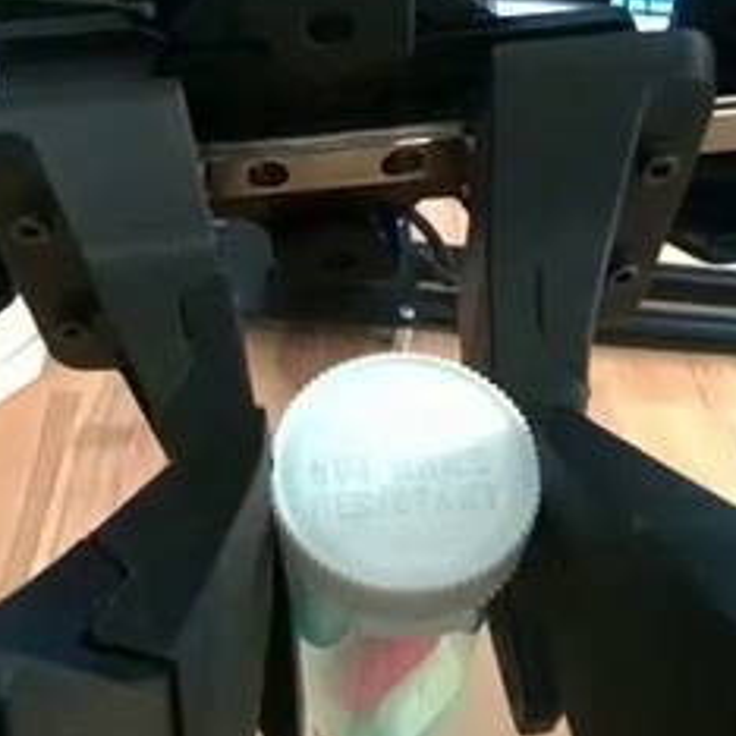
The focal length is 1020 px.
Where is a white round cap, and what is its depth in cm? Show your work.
Position in the image: (404, 476)
Edge pixels: (405, 353), (405, 621)
Apparent span = 621 - 353 = 268 px
True span ≈ 2.5 cm
Depth = focal length × true span / apparent span = 1020 × 2.5 / 268 = 9.5 cm
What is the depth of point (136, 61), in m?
0.143
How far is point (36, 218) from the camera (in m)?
0.138
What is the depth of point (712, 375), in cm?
64.5
